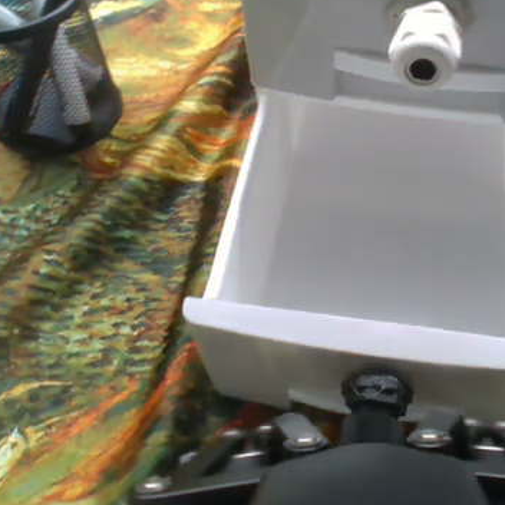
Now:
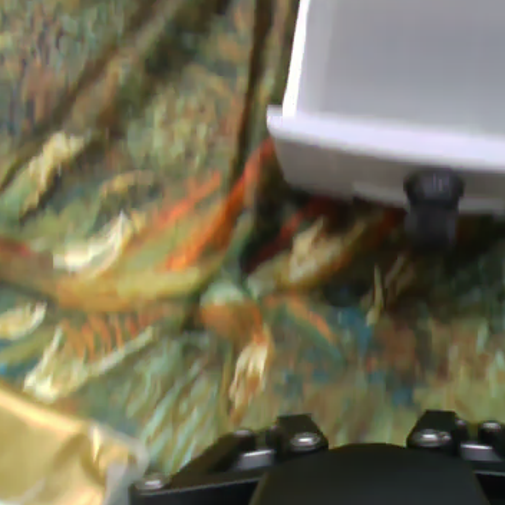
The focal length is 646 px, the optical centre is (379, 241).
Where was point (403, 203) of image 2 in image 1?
[343, 407]
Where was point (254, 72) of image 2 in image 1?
[192, 269]
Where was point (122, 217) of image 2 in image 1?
[16, 432]
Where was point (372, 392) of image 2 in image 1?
out of view
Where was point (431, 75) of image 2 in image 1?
[382, 272]
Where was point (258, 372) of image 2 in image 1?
out of view
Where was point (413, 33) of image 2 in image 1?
[365, 231]
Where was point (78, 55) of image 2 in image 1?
[3, 249]
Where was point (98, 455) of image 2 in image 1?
out of view
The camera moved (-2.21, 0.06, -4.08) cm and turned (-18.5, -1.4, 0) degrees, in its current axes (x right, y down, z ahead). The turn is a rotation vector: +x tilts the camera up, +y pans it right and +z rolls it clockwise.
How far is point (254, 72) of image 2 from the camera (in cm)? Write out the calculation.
Same point in image 1: (192, 269)
Lens distortion: small
Without the rotation = (192, 269) rotated by (18.5, 1.4, 0) degrees = (202, 56)
Disparity in x = 202 − 254 = -52 px
Pixels from centre = 202 − 379 = -177 px
Depth = (focal length × move right − pixels from centre × move ahead) ÷ disparity = (646 × (-2.21) − (-177) × (-4.08)) ÷ (-52) = (-1427.66 − 722.16) ÷ (-52) = -2149.82 ÷ (-52) = 41.3 cm
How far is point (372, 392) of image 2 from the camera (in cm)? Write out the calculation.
Same point in image 1: out of view, so can't triangulate
Estimated depth ≈ 36.3 cm
